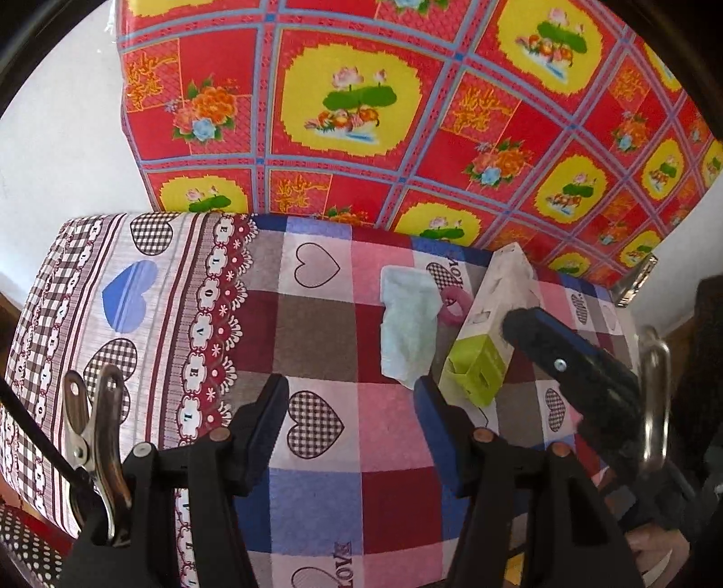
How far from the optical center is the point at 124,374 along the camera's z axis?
0.189 metres

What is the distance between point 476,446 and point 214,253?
287 millimetres

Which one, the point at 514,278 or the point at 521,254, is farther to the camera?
the point at 521,254

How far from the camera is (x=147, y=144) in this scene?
0.609 ft

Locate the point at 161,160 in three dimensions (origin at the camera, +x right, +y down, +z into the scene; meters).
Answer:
(-0.198, -0.156, 0.209)

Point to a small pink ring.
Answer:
[451,305]

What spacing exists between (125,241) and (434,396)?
35.6cm

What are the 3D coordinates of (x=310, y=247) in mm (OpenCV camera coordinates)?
(-43, -68, 295)

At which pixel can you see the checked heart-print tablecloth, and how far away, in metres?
(317,316), 0.260 metres

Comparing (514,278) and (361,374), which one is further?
(514,278)

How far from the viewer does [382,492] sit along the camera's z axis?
0.196 metres

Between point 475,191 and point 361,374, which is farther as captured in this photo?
point 475,191

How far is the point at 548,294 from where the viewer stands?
0.354m

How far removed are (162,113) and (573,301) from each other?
2.027ft

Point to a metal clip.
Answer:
(638,281)

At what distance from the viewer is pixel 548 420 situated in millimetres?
254

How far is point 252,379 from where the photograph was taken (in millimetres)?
220

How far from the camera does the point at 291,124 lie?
8.03 inches

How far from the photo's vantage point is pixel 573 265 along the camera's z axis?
1.264ft

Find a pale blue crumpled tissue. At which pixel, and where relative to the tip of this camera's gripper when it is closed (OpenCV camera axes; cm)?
(409, 327), offset (5.4, -1.8, 11.4)

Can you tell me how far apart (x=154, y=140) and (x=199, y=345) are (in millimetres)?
211
